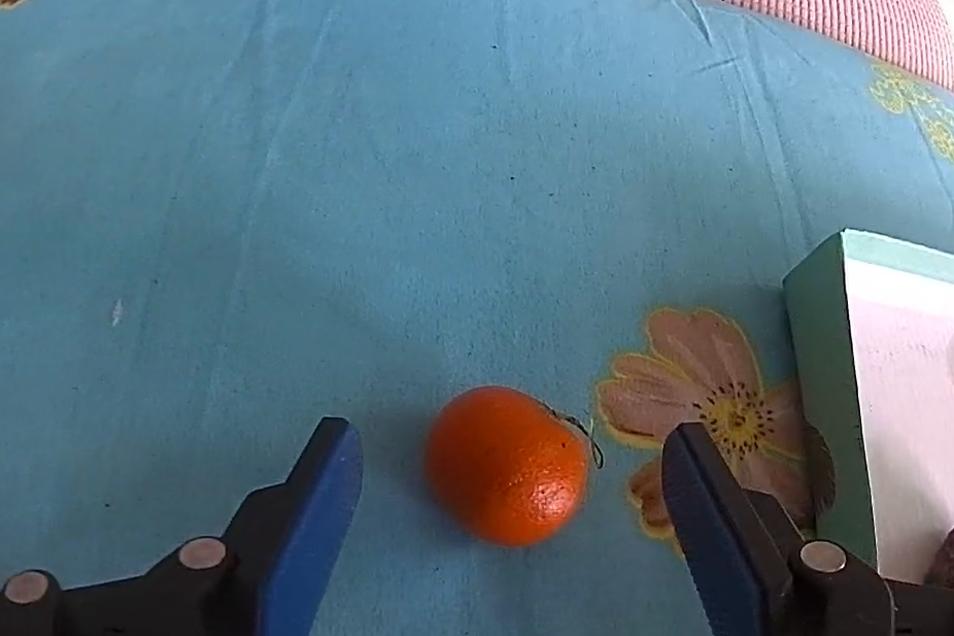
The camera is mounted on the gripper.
Depth reading at the blue flowered cloth at (58, 200), in mm? Approximately 143 mm.
What's the actual width across the tangerine at (504, 461), in mm? 34 mm or so.
depth of the tangerine at (504, 461)
(in mm) Roughly 118 mm from the viewpoint.
Distance between the tangerine at (504, 461) and the blue flowered cloth at (58, 200) please
(in mm) Approximately 138 mm.
